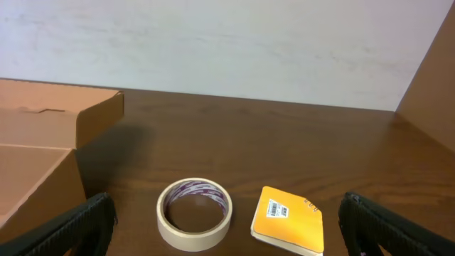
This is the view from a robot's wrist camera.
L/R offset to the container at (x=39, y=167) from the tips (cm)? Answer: Around 18.9 centimeters to the left.
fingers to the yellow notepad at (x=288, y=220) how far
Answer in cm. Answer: Close to 21.4 centimeters.
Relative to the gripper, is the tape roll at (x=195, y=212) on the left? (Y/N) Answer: Y
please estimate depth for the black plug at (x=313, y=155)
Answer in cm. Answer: There isn't a black plug in this view.
